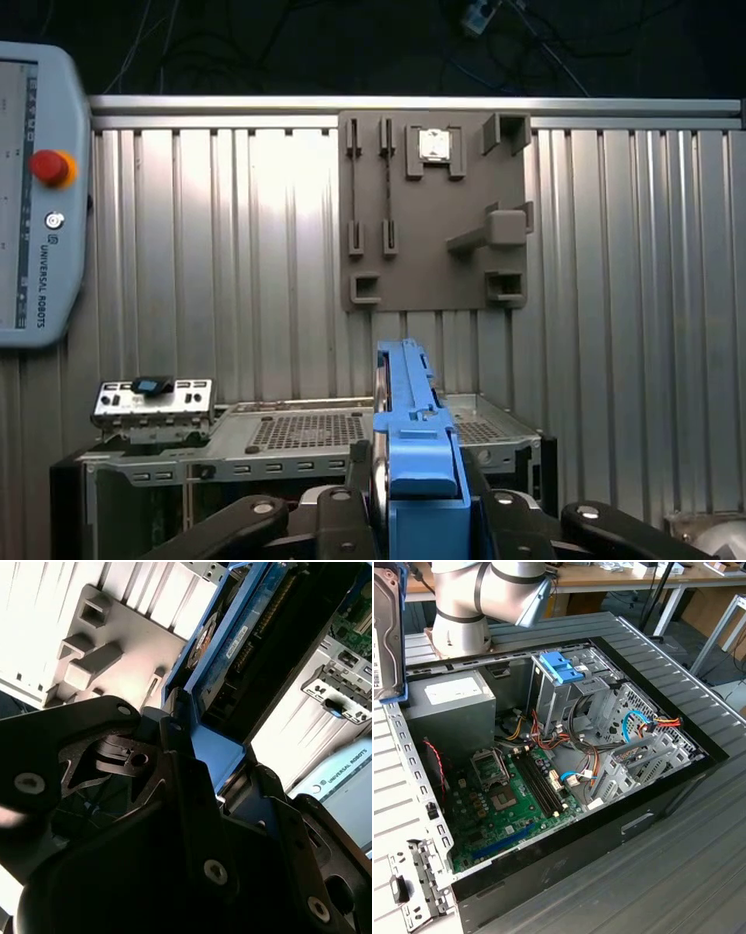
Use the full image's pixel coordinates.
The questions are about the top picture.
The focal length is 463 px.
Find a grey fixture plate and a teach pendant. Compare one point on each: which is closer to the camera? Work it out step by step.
Grey fixture plate: pixel (431, 211), depth ≈ 50.4 cm
Teach pendant: pixel (35, 198), depth ≈ 44.4 cm
Depths: 44.4 < 50.4
Closer: teach pendant
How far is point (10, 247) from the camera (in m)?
0.444
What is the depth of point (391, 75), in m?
1.331
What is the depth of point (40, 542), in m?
0.472
